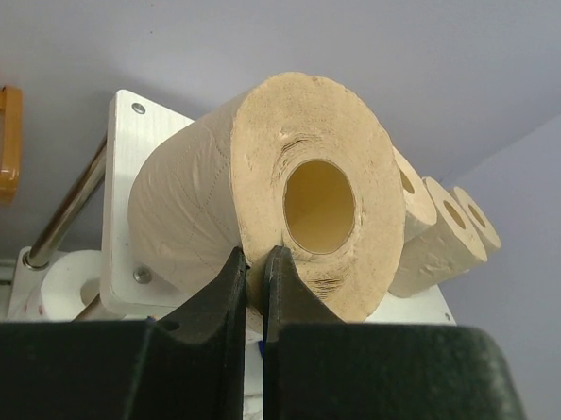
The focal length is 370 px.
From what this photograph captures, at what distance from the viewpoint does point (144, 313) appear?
23.0cm

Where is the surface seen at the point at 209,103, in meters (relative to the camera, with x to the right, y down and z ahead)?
(-0.074, -0.110, 0.382)

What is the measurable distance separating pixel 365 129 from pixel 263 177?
0.063 metres

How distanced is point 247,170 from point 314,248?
5.1 cm

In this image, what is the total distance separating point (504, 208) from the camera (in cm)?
62.7

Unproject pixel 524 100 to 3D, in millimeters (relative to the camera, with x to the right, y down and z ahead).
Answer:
(364, -163, 546)

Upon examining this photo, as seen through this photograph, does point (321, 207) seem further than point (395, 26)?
No

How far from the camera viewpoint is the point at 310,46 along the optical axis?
361 millimetres

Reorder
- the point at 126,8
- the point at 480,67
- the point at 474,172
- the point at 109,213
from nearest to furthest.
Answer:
the point at 109,213, the point at 126,8, the point at 480,67, the point at 474,172

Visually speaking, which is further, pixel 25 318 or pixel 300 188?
pixel 25 318

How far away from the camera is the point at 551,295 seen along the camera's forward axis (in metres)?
0.560

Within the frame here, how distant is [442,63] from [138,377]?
49.1 centimetres

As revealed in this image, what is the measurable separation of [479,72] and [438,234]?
0.228 m

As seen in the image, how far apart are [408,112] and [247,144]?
41.7 cm

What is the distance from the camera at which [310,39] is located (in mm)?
353

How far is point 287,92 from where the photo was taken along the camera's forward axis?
0.149 m

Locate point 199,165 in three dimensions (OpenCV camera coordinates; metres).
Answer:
(-0.032, -0.017, 0.145)

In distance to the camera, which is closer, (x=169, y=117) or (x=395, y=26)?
(x=169, y=117)

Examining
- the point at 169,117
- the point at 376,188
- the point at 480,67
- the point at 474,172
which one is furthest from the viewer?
the point at 474,172

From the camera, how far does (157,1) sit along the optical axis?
283mm

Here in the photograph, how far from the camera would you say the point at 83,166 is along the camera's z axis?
0.395 m

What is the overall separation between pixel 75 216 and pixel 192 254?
0.976 feet

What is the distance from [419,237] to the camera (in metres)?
0.410
